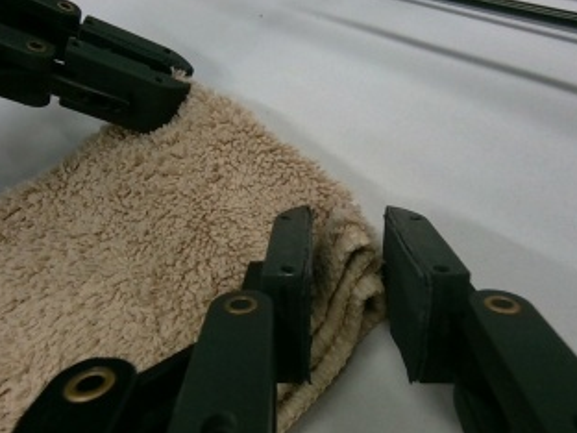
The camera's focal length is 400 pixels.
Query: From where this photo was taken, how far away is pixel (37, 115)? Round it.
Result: Seen from the camera, pixel (37, 115) lies at a depth of 21 centimeters.
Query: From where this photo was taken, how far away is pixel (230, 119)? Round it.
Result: Seen from the camera, pixel (230, 119) lies at a depth of 14 centimeters.
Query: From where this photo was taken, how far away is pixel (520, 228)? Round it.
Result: Seen from the camera, pixel (520, 228) lies at a depth of 11 centimeters.
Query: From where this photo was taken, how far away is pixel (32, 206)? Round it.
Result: Seen from the camera, pixel (32, 206) lies at a depth of 15 centimeters.
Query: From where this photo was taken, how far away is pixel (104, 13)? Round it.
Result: Seen from the camera, pixel (104, 13) lies at a depth of 24 centimeters.
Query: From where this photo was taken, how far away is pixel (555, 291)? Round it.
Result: Seen from the camera, pixel (555, 291) lies at a depth of 10 centimeters.
